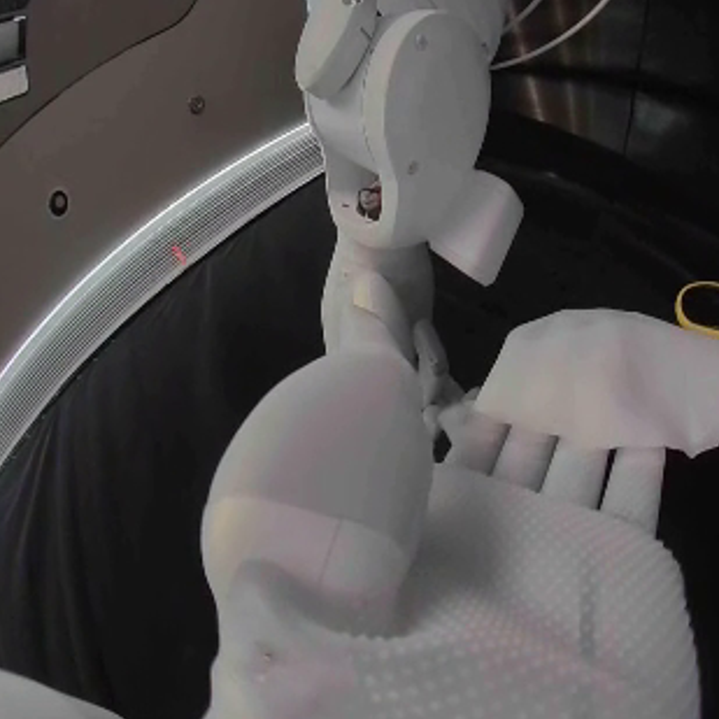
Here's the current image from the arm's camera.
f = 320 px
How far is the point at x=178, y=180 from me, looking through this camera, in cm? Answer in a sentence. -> The estimated depth of the point at x=178, y=180 from the camera is 113 cm.
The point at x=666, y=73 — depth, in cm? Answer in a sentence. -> Seen from the camera, the point at x=666, y=73 lies at a depth of 45 cm.
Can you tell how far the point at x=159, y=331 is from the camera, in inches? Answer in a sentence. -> Measured from the camera, the point at x=159, y=331 is 42 in away.
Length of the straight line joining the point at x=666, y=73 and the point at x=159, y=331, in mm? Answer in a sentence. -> The estimated distance from the point at x=159, y=331 to the point at x=666, y=73 is 1816 mm.
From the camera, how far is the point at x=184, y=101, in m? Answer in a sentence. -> Measured from the camera, the point at x=184, y=101 is 0.99 m away.
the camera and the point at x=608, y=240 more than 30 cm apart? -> Yes.
